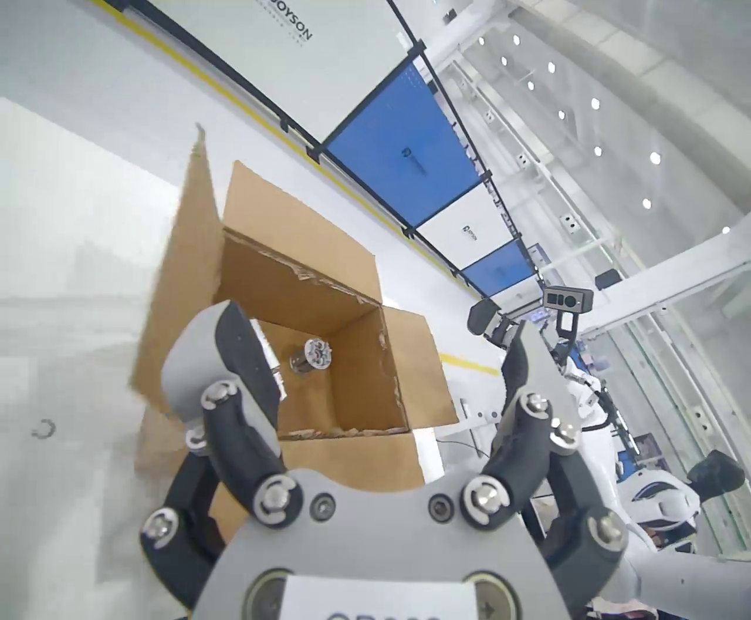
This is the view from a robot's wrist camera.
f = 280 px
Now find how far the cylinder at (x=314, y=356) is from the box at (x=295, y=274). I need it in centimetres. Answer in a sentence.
The cylinder at (x=314, y=356) lies at a distance from the box at (x=295, y=274) of about 15.1 centimetres.
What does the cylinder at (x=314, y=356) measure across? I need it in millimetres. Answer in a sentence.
The physical width of the cylinder at (x=314, y=356) comes out to 50 millimetres.
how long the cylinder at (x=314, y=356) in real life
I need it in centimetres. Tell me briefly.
Lengthwise, the cylinder at (x=314, y=356) comes in at around 7.5 centimetres.
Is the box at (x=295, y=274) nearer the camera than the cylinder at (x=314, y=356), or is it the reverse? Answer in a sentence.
For the box at (x=295, y=274) versus the cylinder at (x=314, y=356), closer to the camera is the box.
